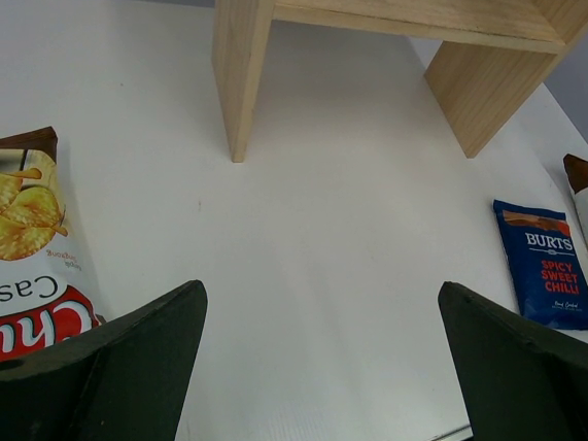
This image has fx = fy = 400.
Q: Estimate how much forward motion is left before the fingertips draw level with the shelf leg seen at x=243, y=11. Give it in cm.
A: 34.1
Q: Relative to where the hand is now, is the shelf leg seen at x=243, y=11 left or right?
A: left
